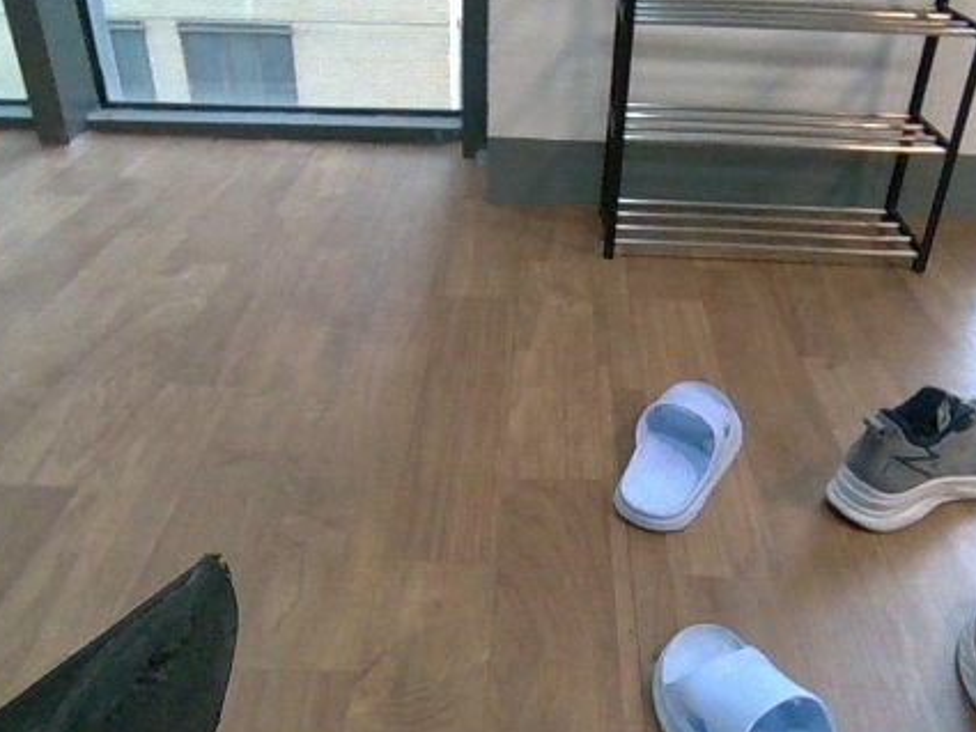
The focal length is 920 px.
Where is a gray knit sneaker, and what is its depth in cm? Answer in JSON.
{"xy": [935, 450], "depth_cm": 86.6}
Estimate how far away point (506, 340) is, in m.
1.193
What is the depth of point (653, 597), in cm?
80.6
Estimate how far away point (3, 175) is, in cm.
171.5
